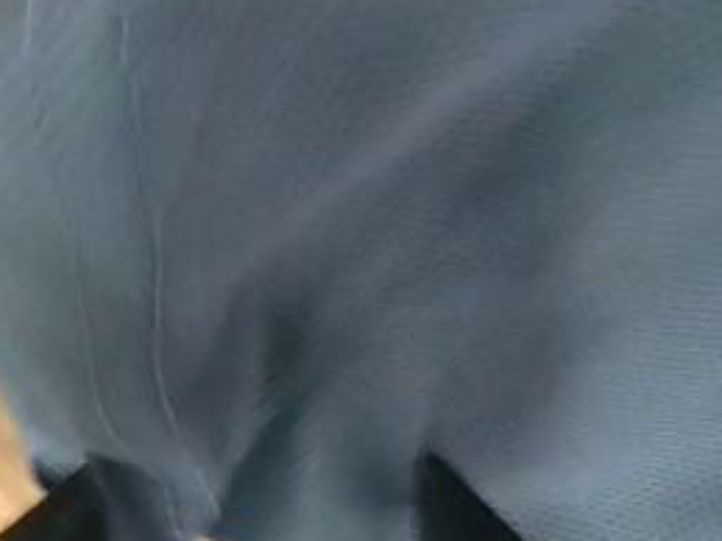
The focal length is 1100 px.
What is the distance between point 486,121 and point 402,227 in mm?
15

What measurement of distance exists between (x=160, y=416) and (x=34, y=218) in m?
0.028

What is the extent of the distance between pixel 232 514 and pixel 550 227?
0.187ft

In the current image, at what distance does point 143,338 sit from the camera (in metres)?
0.112

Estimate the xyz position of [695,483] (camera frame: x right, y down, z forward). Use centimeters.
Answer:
(4.2, 2.7, 13.7)

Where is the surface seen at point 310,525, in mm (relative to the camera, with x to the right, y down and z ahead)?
(-7, 33, 142)

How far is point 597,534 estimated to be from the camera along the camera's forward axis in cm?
14.5

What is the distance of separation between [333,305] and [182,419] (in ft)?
0.069

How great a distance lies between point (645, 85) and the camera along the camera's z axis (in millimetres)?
102

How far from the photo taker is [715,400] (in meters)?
0.128

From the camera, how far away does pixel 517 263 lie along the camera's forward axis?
0.118 metres

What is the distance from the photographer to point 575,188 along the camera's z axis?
0.110 metres

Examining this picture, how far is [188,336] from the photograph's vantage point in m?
0.114

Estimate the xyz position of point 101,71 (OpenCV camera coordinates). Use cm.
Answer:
(-2.2, -1.7, 9.3)

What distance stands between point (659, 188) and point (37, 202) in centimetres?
6.0

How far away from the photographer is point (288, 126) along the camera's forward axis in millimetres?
102

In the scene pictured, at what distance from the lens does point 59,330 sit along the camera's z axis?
0.111m

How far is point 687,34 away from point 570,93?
1.1cm
